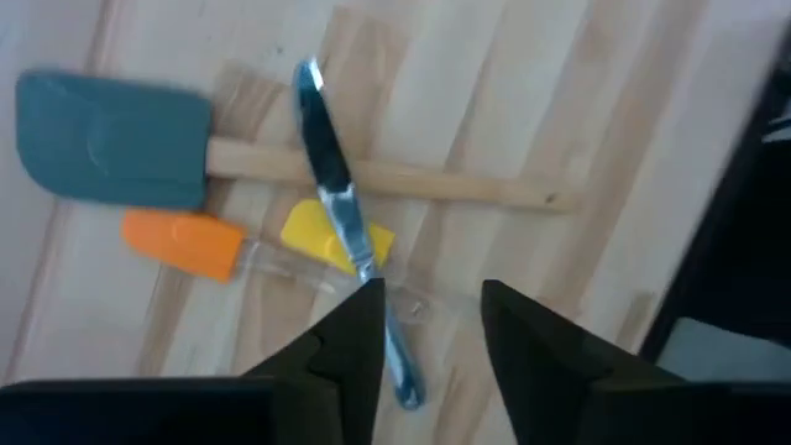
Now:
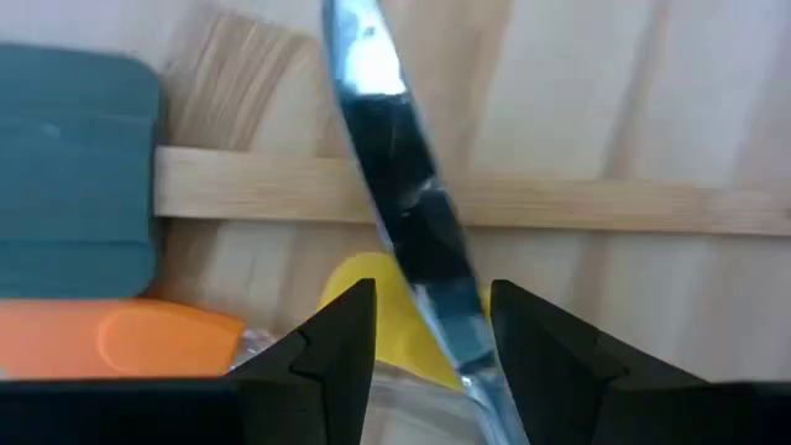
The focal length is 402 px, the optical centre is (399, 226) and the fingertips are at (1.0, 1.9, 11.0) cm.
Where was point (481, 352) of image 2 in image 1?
[365, 251]
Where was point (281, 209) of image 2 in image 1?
[267, 175]
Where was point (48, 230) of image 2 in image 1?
[153, 174]
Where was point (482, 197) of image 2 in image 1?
[376, 176]
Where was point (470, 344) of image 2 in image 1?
[359, 245]
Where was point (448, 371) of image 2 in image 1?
[347, 262]
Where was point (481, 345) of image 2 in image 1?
[365, 247]
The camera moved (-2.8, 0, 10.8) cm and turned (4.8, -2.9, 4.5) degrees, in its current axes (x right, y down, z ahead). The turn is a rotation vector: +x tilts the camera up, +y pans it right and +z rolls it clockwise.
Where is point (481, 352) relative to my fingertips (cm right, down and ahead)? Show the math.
In image 1: (365, 251)
Lens distortion: small
With the camera's turn undone = (365, 251) rotated by (-4.8, 2.9, -4.5) degrees = (389, 287)
Parallax in x = 389 − 481 = -92 px
Pixels from centre = 389 − 399 = -10 px
Depth = (focal length × move right − pixels from centre × move ahead) / parallax = (402 × (-2.8) − (-10) × 10.8) / (-92) = (-1125.6 − (-108)) / (-92) = -1017.6 / (-92) = 11.1 cm
Right of the camera = (x − centre x) × depth / focal length = (481 − 399) × 11.1 / 402 = 2.3 cm
Down from the camera = (y − centre y) × depth / focal length = (352 − 226) × 11.1 / 402 = 3.5 cm
From the fingertips = (right, down, depth) − fingertips = (2.3, 3.5, 11.1) − (1.0, 1.9, 11.0) = (1.3, 1.6, 0.1) cm
Between the fingers? maybe
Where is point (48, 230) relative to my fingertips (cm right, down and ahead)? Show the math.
In image 1: (153, 174)
Lens distortion: small
With the camera's turn undone = (153, 174) rotated by (-4.8, 2.9, -4.5) degrees = (179, 227)
Parallax in x = 179 − 48 = 131 px
Pixels from centre = 179 − 399 = -220 px
Depth = (focal length × move right − pixels from centre × move ahead) / parallax = (402 × (-2.8) − (-220) × 10.8) / 131 = (-1125.6 − (-2376)) / 131 = 1250.4 / 131 = 9.5 cm
Right of the camera = (x − centre x) × depth / focal length = (48 − 399) × 9.5 / 402 = -8.3 cm
Down from the camera = (y − centre y) × depth / focal length = (230 − 226) × 9.5 / 402 = 0.1 cm
From the fingertips = (right, down, depth) − fingertips = (-8.3, 0.1, 9.5) − (1.0, 1.9, 11.0) = (-9.3, -1.8, -1.5) cm
Between the fingers? no
